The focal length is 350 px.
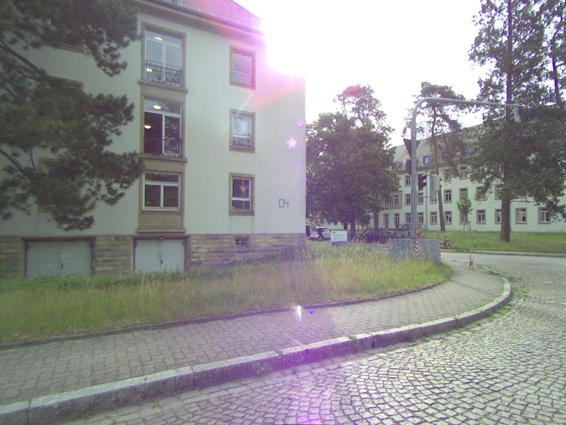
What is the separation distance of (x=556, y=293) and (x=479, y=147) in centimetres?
1846

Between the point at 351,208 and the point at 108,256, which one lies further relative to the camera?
the point at 351,208

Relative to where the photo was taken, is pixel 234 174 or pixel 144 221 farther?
pixel 234 174

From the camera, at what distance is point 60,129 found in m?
8.59

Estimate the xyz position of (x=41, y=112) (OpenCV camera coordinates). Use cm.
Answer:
(-680, -272, 1027)

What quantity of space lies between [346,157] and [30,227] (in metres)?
24.6

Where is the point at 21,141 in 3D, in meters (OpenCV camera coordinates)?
(-6.11, -1.59, 8.55)

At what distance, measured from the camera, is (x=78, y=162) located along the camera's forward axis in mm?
11954

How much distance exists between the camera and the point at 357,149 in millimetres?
32120

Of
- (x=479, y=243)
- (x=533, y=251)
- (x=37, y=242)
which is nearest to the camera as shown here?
(x=37, y=242)

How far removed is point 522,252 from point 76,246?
76.0 feet

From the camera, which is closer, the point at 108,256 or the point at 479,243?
the point at 108,256

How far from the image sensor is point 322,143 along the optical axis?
36.4 metres

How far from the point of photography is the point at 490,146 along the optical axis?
24.4 meters

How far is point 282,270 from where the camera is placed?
8.87 m

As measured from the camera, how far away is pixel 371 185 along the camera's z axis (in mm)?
33389

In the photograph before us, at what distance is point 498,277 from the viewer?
32.8ft

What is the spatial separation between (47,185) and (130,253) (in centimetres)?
835

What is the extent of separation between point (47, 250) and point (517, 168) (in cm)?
2707

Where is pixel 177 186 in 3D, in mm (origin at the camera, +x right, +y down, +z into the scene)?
(-5404, -1276, 18355)

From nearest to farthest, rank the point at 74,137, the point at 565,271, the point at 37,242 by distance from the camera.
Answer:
1. the point at 74,137
2. the point at 565,271
3. the point at 37,242

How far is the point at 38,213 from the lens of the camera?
15.5 m

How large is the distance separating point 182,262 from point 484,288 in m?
14.5
